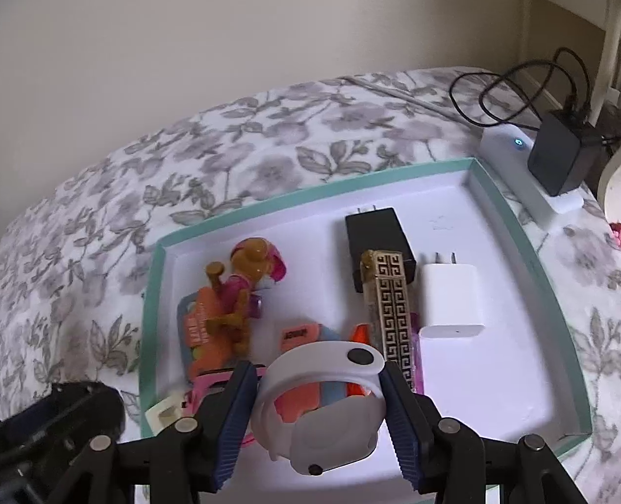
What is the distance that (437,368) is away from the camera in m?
0.168

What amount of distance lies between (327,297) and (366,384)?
0.120 metres

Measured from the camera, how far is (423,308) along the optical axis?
0.549 ft

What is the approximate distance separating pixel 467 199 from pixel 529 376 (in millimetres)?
151

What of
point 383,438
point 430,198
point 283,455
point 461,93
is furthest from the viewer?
point 461,93

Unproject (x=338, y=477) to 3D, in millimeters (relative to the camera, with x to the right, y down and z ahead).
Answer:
(17, 135, 144)

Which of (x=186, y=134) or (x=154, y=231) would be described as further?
(x=186, y=134)

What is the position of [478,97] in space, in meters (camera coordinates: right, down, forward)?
(0.215, -0.209, 0.313)

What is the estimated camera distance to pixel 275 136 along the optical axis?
0.337 m

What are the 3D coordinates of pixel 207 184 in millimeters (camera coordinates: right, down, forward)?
(-114, -77, 318)

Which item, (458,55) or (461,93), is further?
(458,55)

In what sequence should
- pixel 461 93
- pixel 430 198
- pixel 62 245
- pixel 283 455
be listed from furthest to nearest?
1. pixel 62 245
2. pixel 461 93
3. pixel 430 198
4. pixel 283 455

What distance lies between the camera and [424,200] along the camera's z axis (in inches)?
9.42

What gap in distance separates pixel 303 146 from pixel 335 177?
6.5 centimetres

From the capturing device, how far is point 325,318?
204mm

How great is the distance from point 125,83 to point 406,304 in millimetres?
532

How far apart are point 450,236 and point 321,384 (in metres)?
0.147

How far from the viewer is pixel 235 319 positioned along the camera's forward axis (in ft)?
0.580

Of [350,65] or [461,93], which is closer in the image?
[461,93]

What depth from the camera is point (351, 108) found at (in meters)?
0.338

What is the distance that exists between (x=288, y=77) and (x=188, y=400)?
44.4 centimetres

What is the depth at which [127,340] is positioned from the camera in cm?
23.6

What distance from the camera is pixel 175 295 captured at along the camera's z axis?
0.805 feet
